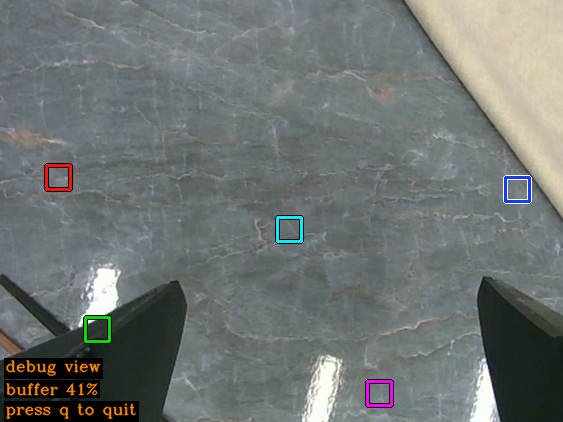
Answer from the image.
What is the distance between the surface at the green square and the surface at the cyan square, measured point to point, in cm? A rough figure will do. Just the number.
25
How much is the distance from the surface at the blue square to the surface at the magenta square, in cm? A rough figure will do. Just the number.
20
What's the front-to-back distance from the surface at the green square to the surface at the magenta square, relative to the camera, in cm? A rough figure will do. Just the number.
25
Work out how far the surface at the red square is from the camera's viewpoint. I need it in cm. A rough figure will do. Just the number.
33
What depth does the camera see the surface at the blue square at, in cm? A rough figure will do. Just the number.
40
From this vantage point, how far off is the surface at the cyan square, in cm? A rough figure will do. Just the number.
36
